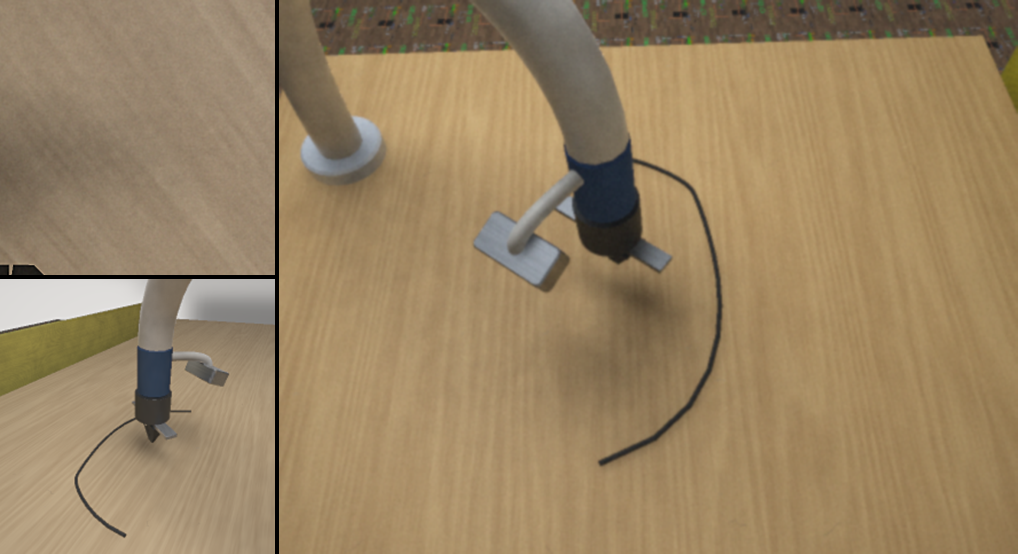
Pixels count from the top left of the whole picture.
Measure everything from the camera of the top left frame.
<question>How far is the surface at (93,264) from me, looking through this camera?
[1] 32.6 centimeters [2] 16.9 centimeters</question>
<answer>[2] 16.9 centimeters</answer>
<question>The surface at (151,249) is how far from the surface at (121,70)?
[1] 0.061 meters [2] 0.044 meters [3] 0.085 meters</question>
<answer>[1] 0.061 meters</answer>
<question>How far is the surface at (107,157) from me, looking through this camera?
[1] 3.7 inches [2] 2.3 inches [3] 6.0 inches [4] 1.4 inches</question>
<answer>[3] 6.0 inches</answer>
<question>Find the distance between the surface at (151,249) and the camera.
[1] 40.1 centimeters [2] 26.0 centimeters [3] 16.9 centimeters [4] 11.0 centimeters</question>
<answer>[3] 16.9 centimeters</answer>
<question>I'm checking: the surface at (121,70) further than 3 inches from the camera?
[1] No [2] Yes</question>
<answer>[2] Yes</answer>
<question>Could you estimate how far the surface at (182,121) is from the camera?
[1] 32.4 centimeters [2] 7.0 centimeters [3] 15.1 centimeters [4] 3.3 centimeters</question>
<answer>[3] 15.1 centimeters</answer>
